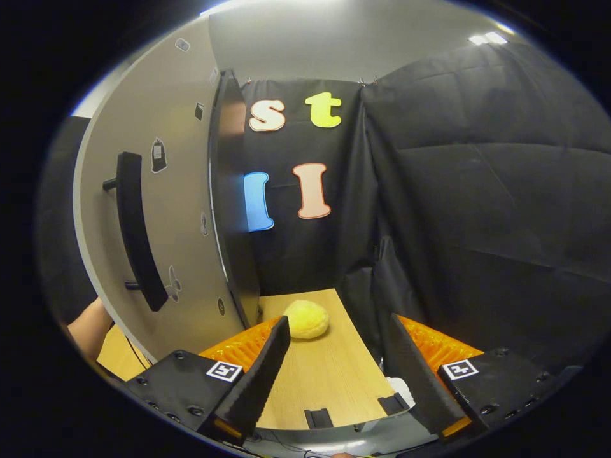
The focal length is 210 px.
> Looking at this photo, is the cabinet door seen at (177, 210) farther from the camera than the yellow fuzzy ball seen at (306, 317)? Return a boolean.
false
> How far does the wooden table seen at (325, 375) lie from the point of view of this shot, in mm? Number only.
368
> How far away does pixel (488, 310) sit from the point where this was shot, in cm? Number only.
34
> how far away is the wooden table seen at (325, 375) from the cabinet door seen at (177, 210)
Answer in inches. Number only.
19
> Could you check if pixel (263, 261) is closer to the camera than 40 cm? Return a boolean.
false
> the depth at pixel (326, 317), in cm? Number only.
53
